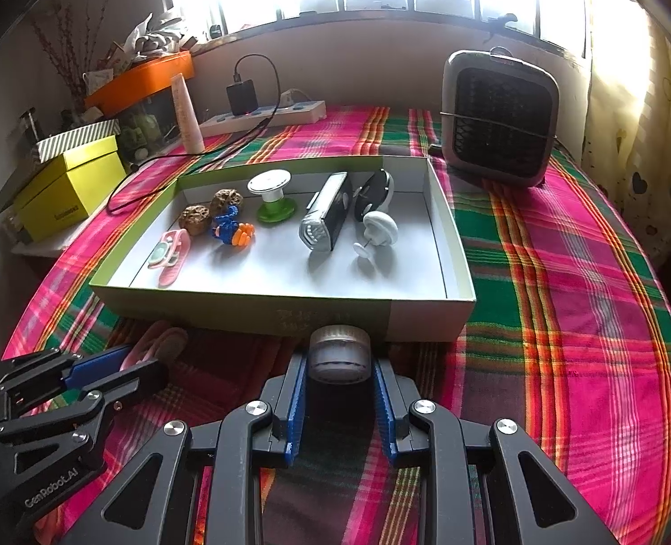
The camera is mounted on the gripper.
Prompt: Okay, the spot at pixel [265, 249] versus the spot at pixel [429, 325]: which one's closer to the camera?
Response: the spot at pixel [429, 325]

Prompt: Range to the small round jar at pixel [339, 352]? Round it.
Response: Around 11 centimetres.

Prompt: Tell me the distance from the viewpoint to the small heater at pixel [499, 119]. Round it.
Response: 19 centimetres, roughly.

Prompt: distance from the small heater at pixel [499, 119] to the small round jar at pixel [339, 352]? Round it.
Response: I get 24 centimetres.

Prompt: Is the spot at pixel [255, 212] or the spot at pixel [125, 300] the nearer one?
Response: Closer: the spot at pixel [125, 300]

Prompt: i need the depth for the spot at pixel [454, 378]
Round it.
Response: I'd estimate 12 centimetres.

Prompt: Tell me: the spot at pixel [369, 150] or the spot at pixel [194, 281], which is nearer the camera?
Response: the spot at pixel [194, 281]

